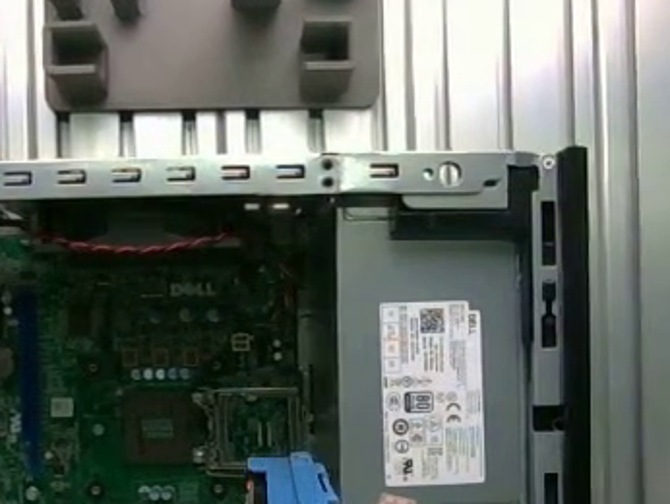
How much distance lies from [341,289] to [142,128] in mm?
219

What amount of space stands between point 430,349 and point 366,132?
208 mm

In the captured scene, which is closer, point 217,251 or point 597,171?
point 217,251

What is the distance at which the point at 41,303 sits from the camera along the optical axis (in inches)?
17.56

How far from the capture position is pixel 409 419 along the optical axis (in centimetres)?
32.3

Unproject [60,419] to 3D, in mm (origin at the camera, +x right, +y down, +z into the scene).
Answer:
(-165, 100, 440)

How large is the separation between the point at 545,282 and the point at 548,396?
4.7cm

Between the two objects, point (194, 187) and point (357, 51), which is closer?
point (194, 187)

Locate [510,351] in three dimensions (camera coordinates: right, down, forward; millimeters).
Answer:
(73, 43, 330)

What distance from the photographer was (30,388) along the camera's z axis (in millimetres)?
437

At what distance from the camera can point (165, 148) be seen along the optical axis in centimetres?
48.2

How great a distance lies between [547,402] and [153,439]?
23.6cm

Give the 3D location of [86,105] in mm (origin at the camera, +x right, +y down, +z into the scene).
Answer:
(-155, -91, 475)

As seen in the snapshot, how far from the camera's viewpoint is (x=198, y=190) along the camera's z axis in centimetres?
30.8

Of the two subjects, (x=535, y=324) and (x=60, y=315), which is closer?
(x=535, y=324)

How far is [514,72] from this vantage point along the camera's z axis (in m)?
0.513

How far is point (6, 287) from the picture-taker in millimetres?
444

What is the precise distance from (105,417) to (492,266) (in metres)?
0.249

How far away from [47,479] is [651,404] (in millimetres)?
382

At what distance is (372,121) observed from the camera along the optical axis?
0.500 meters

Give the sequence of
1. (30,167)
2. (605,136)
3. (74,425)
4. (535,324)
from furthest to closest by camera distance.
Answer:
(605,136) → (74,425) → (535,324) → (30,167)

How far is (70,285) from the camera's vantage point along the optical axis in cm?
44.8

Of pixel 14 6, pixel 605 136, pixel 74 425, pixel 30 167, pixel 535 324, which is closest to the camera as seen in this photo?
pixel 30 167
